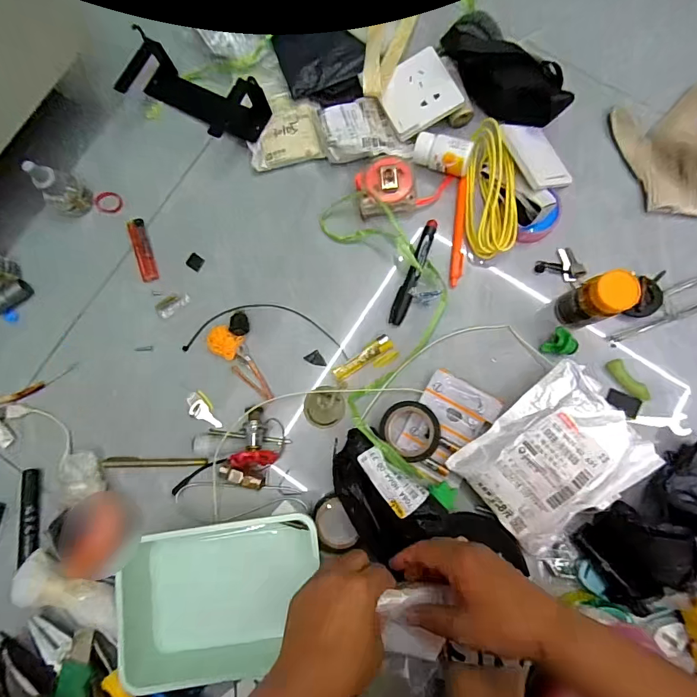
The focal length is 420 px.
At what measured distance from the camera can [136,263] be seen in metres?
0.522

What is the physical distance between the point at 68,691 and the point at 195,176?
1.920 ft

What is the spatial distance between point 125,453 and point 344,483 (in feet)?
0.884

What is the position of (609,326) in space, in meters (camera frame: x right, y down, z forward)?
(0.305, -0.025, 0.486)

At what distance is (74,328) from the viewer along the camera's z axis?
522 millimetres

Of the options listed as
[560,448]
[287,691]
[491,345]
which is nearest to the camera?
[287,691]

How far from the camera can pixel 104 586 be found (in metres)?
0.440

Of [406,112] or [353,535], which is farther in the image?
[406,112]

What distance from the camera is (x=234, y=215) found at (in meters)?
0.529

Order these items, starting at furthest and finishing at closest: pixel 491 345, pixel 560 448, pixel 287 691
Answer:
pixel 491 345 > pixel 560 448 > pixel 287 691

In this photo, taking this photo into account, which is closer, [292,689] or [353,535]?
[292,689]

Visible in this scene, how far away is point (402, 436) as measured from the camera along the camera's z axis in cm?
47.8

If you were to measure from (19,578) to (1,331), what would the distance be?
0.289 metres

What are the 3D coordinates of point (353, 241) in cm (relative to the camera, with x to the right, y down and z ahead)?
(0.6, -13.0, 50.5)

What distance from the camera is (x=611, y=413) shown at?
16.84 inches

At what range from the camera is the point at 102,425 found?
50.2 centimetres

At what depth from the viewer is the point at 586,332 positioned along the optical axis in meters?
0.489

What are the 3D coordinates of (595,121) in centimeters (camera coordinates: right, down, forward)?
(30.9, -28.4, 51.9)

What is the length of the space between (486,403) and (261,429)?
0.833 feet

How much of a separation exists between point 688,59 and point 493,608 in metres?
0.712

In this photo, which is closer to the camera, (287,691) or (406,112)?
(287,691)

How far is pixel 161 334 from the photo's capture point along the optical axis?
510mm

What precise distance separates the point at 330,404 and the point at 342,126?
33.3 cm
